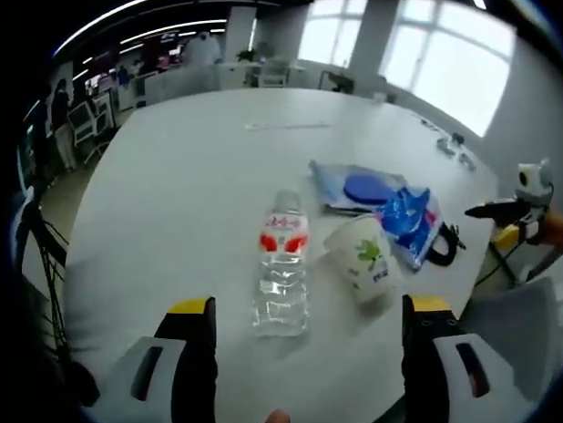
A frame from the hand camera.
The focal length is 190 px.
depth at the blue disc located at x=362, y=186 (inches):
12.7
depth at the white round table located at x=193, y=165 (inches):
13.4
depth at the thin pale strip located at x=284, y=126 (inches):
20.0
depth at point x=426, y=213 (inches):
10.4
depth at the tipped white paper cup located at x=363, y=262 (inches):
6.7
